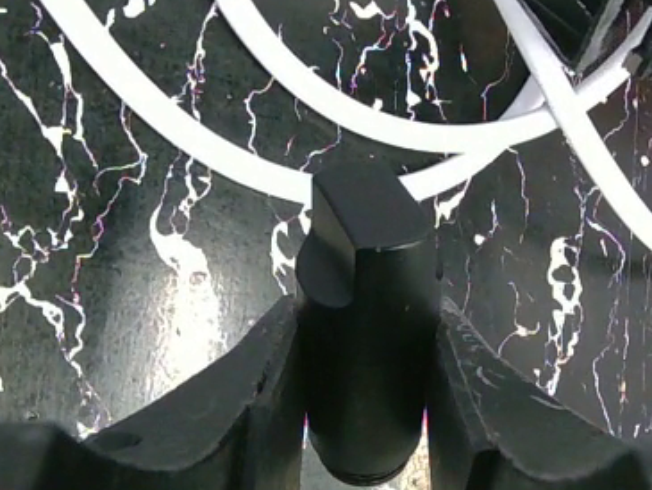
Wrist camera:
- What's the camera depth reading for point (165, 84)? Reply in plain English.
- The depth is 12.0 in.
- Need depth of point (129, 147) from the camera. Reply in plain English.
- 11.8 in from the camera.
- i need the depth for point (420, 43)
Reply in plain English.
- Approximately 14.0 in.
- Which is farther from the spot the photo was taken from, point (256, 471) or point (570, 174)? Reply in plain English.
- The farther one is point (570, 174).
